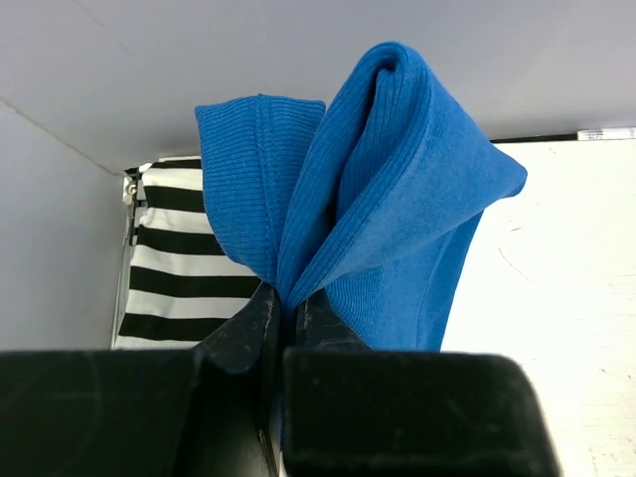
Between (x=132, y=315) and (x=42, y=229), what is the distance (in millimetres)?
104

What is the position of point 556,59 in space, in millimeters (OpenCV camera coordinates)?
(170, -127, 268)

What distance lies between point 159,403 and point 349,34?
25.2 cm

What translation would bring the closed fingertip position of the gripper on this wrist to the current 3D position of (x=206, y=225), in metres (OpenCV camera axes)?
(-0.089, -0.032, 0.204)

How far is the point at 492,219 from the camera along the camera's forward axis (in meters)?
0.342

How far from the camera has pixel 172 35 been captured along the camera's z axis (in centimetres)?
23.3

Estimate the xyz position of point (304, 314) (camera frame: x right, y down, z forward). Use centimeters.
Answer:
(-0.2, 1.9, 10.3)

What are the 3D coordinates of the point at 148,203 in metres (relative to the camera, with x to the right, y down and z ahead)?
(-0.155, -0.037, 0.372)

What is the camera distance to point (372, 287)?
148mm

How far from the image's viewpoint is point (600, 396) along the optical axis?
0.303 metres

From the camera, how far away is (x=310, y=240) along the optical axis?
11.2 centimetres

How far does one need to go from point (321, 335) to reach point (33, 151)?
0.317 m

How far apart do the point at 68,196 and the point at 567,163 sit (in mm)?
444

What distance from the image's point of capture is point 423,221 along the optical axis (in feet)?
0.441

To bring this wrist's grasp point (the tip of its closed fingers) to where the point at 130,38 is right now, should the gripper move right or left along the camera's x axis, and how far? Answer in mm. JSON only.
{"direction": "left", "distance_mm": 103}

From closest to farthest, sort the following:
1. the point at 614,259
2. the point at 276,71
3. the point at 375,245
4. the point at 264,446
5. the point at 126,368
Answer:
the point at 126,368
the point at 264,446
the point at 375,245
the point at 276,71
the point at 614,259

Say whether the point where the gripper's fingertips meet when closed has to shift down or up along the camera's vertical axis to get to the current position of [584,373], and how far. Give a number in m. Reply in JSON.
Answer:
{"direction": "down", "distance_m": 0.088}

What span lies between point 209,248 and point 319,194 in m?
0.255

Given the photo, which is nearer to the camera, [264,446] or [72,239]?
[264,446]

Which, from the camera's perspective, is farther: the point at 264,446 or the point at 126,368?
the point at 264,446

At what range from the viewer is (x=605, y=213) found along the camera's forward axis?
33.6 cm

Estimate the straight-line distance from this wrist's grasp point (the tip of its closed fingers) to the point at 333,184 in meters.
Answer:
0.051

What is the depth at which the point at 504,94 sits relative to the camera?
0.308 meters

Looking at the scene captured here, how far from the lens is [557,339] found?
0.315m

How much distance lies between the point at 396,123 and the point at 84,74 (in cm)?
24.6

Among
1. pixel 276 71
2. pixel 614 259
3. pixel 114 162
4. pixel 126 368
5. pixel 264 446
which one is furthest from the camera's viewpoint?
pixel 114 162
